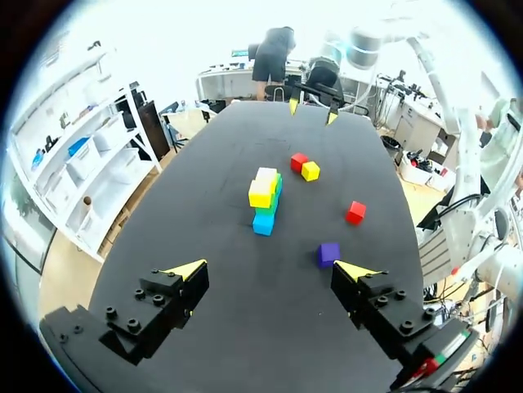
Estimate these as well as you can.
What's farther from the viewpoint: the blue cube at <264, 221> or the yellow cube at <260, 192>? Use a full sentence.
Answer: Of the blue cube at <264, 221> and the yellow cube at <260, 192>, the one with the larger depth is the blue cube.
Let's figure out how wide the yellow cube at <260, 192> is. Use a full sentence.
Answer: The span of the yellow cube at <260, 192> from edge to edge is 3.2 cm.
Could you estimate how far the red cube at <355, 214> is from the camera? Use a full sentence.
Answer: Measured from the camera, the red cube at <355, 214> is 29.6 cm away.
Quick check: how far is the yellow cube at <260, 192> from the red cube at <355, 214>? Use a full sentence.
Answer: distance from the yellow cube at <260, 192> to the red cube at <355, 214> is roughly 18.6 cm
